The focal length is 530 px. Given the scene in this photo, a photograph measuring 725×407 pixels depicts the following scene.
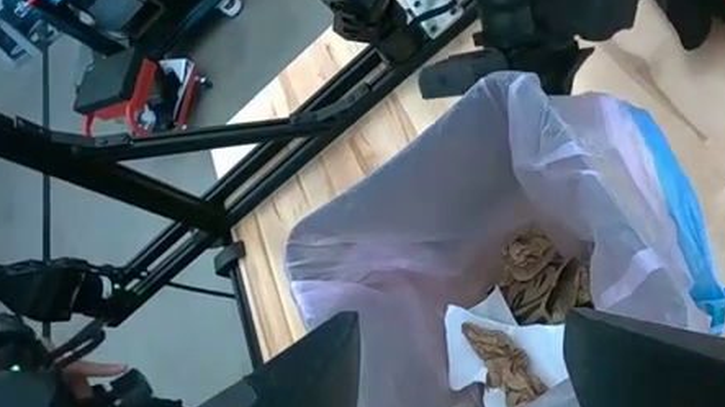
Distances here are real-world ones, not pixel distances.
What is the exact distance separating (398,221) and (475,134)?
3.27 inches

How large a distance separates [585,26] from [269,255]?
515 mm

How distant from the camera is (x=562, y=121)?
285mm

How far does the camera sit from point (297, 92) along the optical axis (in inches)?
32.31

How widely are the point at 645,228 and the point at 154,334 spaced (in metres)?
2.225

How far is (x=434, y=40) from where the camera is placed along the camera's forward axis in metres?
0.663

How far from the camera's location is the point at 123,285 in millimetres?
880

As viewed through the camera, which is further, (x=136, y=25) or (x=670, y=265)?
(x=136, y=25)

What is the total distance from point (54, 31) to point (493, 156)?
2878 mm

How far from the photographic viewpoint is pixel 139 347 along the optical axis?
7.262 ft

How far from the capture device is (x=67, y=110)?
122.97 inches

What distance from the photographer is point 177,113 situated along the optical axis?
2.390 metres

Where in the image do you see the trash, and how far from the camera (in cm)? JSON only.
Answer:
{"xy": [540, 286], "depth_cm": 41.7}

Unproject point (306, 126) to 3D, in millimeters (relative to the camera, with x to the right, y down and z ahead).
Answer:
(-70, -98, 704)

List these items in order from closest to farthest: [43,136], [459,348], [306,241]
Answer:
[306,241]
[459,348]
[43,136]

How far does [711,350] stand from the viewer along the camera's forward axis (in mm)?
65

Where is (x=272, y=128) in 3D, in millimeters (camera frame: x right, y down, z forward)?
(-112, -94, 691)

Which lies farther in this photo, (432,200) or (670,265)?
(432,200)
